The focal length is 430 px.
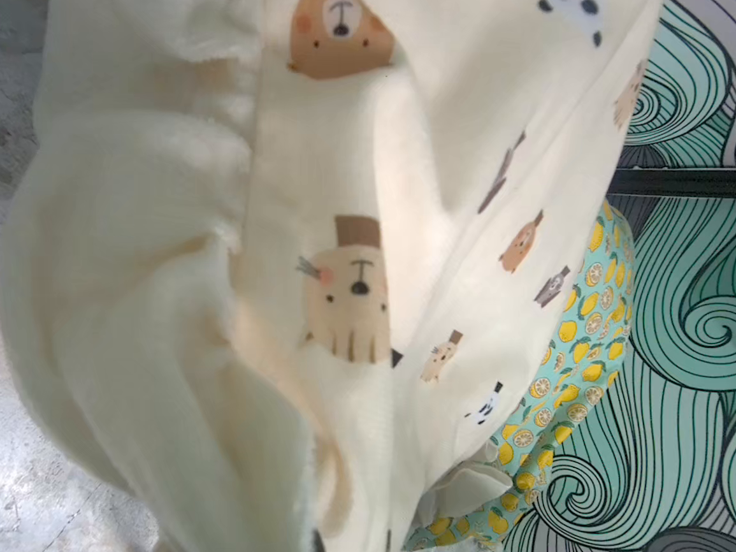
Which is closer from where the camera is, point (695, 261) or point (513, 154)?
point (513, 154)

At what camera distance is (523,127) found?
0.524ft

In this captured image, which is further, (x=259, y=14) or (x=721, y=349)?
(x=721, y=349)

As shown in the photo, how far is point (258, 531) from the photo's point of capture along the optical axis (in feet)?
0.205

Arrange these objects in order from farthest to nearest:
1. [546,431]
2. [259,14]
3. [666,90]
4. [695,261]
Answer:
[695,261] → [666,90] → [546,431] → [259,14]

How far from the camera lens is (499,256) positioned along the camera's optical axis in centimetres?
20.4

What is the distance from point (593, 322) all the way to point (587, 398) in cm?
12.9

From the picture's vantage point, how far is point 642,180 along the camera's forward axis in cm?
80.9

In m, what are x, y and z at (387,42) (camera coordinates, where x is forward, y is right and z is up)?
(0.103, 0.003, 0.050)

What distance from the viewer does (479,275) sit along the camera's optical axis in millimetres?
193

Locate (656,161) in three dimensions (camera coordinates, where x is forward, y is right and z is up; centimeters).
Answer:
(79.4, 43.2, 16.4)

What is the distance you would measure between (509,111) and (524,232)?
74 millimetres

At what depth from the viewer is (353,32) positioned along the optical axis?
3.88 inches

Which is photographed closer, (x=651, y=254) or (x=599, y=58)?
(x=599, y=58)

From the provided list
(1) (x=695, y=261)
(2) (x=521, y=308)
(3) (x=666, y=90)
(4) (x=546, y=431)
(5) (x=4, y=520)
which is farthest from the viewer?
(1) (x=695, y=261)

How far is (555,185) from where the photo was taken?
0.215 meters

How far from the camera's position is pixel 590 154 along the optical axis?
0.230m

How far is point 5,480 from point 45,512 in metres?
0.027

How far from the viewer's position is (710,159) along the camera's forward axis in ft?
2.487

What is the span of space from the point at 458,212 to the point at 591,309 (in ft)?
1.213

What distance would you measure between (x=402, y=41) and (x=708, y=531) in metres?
0.797

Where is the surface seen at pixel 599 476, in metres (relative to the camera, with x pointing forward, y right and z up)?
(0.738, 0.342, -0.289)
